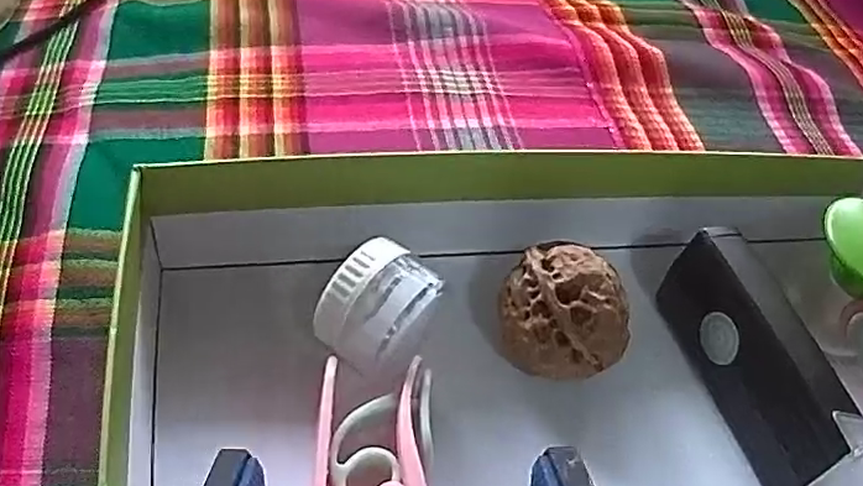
Would a gripper nudging the walnut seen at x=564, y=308 straight to the image's vertical midline push it right or left?
Left.
Would the centre of the photo get closer to the walnut if the walnut were nudged slightly leftward?
Yes.
